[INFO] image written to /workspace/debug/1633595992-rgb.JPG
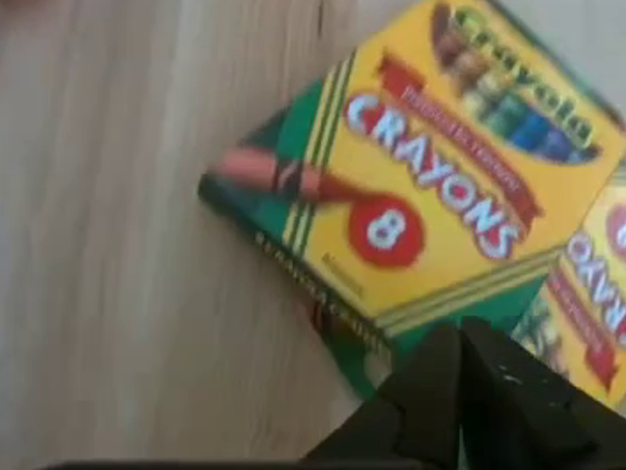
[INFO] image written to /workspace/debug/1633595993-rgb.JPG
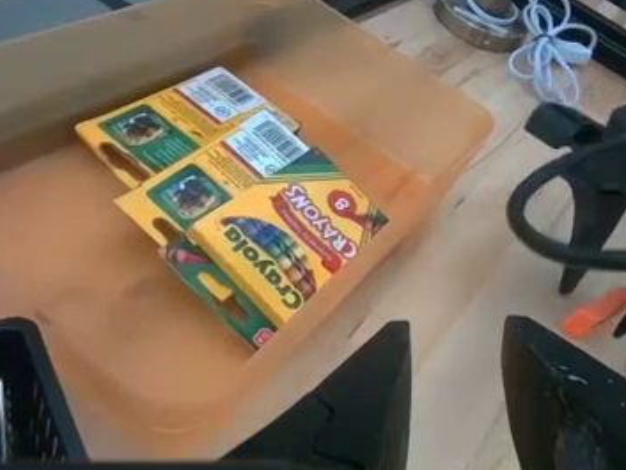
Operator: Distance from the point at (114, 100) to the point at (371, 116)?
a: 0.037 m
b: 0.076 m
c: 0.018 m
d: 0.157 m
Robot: d
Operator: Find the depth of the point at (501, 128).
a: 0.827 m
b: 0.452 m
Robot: b
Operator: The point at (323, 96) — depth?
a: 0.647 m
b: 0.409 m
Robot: b
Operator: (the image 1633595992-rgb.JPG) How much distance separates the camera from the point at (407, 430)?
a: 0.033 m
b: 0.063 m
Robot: b
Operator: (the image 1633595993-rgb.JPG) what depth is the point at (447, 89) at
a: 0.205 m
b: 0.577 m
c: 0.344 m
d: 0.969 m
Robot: c
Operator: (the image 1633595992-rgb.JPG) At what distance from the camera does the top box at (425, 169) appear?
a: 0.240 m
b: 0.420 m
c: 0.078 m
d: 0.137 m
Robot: d
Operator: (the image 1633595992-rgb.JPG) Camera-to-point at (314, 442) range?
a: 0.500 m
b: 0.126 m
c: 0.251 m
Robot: b
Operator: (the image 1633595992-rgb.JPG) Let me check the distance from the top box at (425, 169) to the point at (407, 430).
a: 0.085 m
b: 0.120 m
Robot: a
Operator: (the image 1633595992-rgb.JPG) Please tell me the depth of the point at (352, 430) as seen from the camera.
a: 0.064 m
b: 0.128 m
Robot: a
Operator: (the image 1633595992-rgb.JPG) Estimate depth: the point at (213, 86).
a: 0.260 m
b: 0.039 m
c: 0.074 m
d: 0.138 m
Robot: d
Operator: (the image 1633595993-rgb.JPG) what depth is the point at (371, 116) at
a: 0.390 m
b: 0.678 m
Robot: a
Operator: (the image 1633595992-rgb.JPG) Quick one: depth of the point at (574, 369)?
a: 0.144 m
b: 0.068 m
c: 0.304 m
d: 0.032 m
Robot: a
